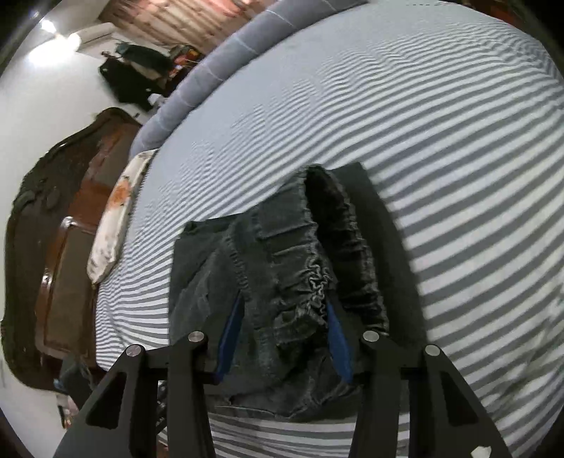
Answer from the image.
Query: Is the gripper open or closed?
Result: Open
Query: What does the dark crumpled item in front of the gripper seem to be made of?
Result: Dark fabric, possibly denim
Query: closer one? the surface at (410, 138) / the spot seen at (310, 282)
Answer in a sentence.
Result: I'd say the spot seen at (310, 282).
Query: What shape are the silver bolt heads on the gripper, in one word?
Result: Round
